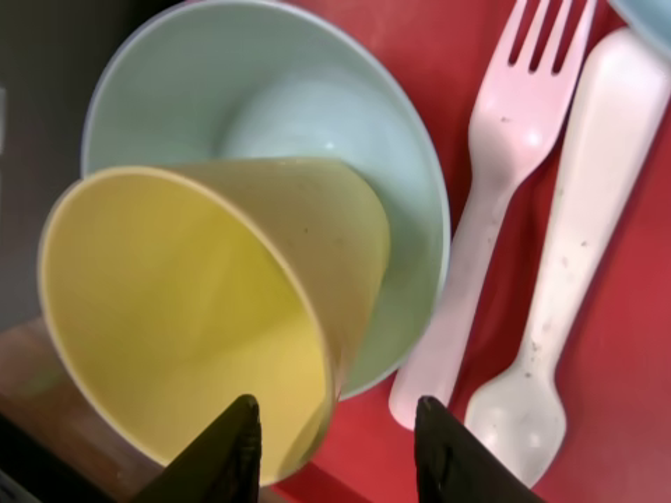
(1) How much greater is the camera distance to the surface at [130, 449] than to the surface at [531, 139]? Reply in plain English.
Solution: Depth-wise, the surface at [130, 449] exceeds the surface at [531, 139] by 0.143 metres.
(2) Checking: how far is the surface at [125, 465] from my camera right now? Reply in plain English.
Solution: From where the picture was taken, the surface at [125, 465] is about 0.284 metres away.
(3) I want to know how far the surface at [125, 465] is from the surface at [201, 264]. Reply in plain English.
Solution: The Euclidean distance from the surface at [125, 465] to the surface at [201, 264] measures 0.213 metres.
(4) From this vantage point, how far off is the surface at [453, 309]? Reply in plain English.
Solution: The surface at [453, 309] has a depth from the camera of 0.157 metres.
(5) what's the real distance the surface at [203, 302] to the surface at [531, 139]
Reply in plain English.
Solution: The 3D distance between the surface at [203, 302] and the surface at [531, 139] comes to 0.111 metres.
